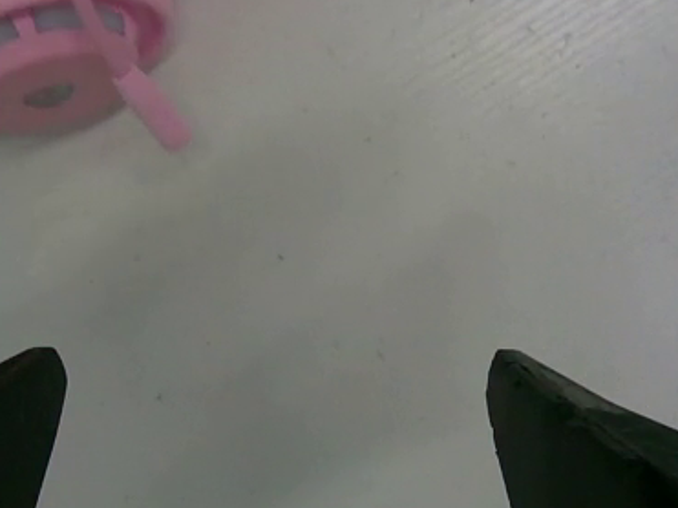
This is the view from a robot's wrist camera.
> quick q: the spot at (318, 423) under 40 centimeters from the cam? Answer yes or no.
yes
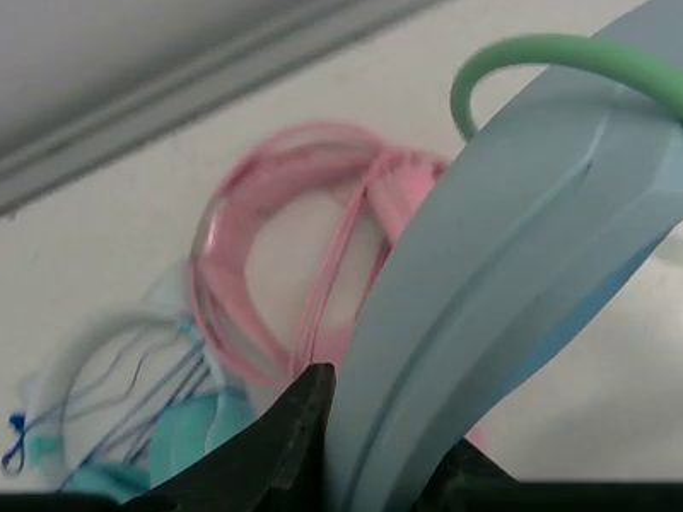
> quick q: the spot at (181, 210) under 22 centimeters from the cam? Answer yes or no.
no
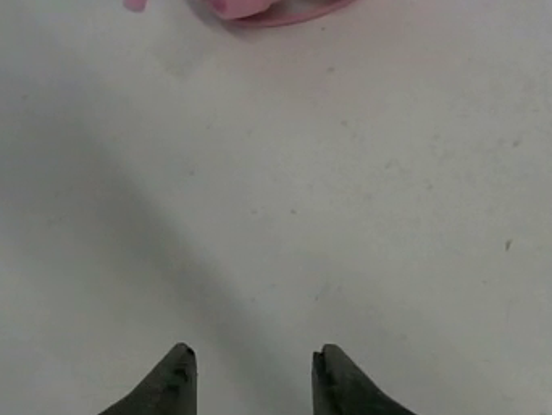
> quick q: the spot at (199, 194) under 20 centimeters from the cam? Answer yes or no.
no
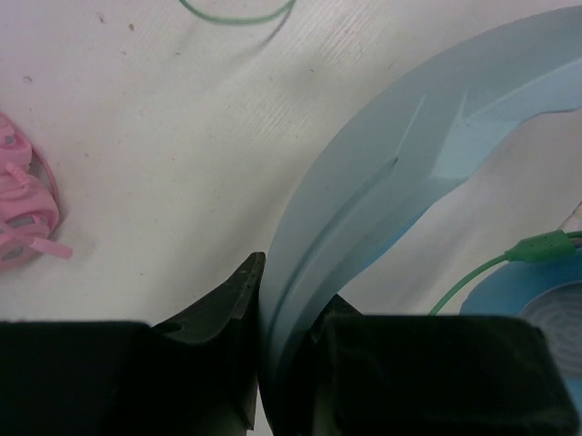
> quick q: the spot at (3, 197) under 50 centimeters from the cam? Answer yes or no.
yes
